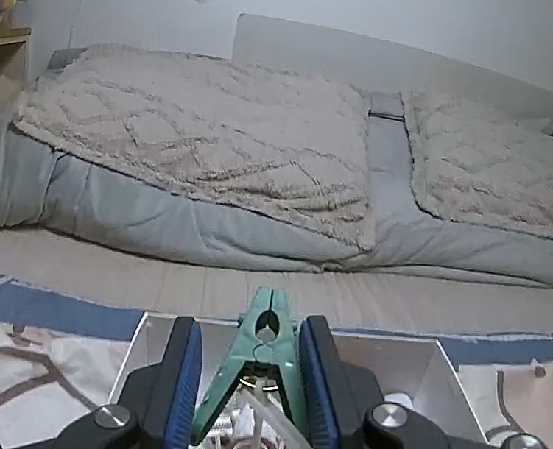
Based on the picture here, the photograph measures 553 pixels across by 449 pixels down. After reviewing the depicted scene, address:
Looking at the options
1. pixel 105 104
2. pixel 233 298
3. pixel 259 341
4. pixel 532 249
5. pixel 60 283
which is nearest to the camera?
pixel 259 341

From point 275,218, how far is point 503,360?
0.438m

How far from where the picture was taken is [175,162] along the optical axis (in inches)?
29.64

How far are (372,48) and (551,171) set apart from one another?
534mm

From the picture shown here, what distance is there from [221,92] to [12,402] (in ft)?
2.330

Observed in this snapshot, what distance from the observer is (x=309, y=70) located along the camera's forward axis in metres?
1.084

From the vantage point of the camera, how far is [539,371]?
54.7cm

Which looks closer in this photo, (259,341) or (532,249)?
(259,341)

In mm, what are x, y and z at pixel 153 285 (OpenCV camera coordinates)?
(-184, 93, 660)

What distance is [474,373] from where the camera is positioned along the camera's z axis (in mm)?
523

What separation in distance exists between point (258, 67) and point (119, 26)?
375mm

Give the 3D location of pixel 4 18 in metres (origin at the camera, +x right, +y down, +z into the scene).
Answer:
(-0.606, -0.466, 0.810)

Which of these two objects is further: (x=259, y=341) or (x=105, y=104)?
(x=105, y=104)

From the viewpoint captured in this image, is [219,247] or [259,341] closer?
[259,341]

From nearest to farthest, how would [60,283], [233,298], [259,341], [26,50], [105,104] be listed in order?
[259,341] → [60,283] → [233,298] → [105,104] → [26,50]

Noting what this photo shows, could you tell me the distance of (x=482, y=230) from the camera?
0.848m

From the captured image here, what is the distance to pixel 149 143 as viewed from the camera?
74.2cm

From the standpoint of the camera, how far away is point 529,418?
48.1 cm

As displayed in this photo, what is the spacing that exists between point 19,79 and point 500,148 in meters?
1.208

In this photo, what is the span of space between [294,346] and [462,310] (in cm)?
70.9

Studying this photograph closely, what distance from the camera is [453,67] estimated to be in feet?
3.617

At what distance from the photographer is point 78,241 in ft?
2.349

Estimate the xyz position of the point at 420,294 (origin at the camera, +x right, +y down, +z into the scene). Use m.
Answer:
(0.259, 0.124, 0.777)
